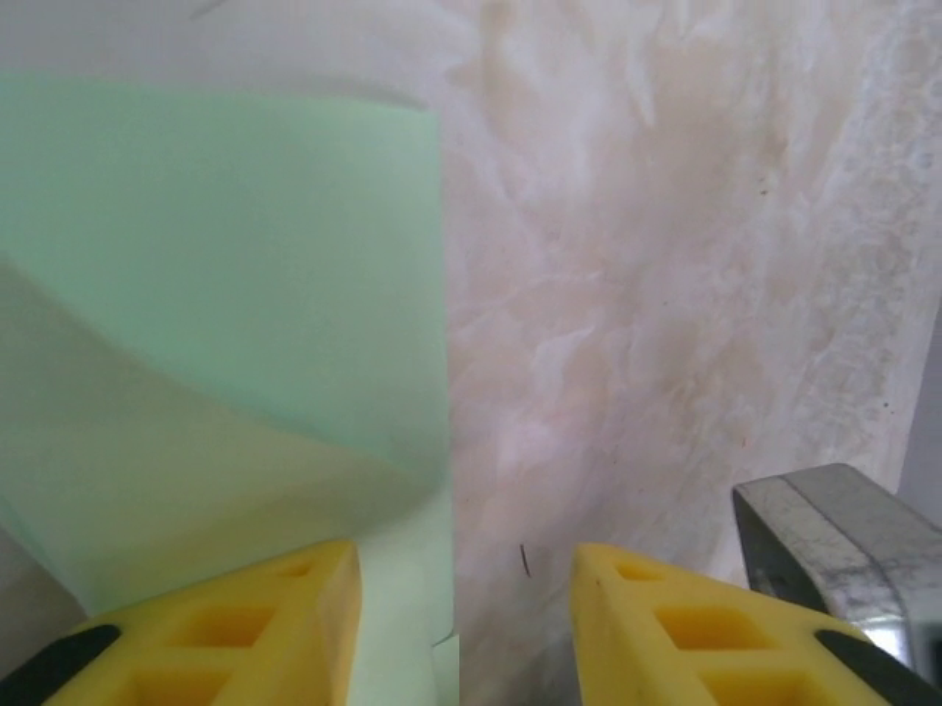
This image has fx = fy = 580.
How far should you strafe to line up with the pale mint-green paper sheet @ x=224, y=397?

left 3.2 centimetres

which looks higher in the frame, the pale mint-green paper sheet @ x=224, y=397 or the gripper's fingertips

the pale mint-green paper sheet @ x=224, y=397

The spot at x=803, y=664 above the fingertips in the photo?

no

